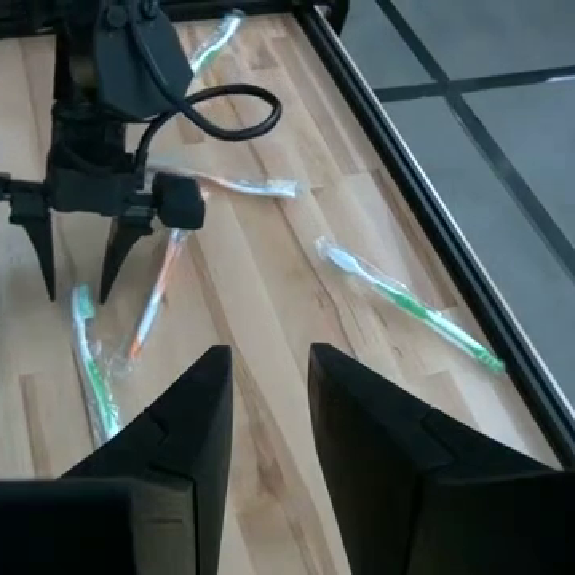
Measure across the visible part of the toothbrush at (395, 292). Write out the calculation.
Actual size ≈ 19.9 cm
Edge pixels: (319, 241), (504, 366)
Size in the image = √((504 - 319)² + (366 - 241)²) = 223 px
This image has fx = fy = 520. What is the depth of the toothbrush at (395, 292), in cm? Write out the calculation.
Distance = focal length · actual size / size in the image = 520 · 19.9 / 223 = 46.4 cm
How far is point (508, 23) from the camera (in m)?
2.244
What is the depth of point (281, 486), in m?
0.394
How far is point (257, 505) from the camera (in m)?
0.385
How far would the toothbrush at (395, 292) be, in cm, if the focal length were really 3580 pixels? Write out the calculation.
Distance = focal length · actual size / size in the image = 3580 · 19.9 / 223 = 319.5 cm
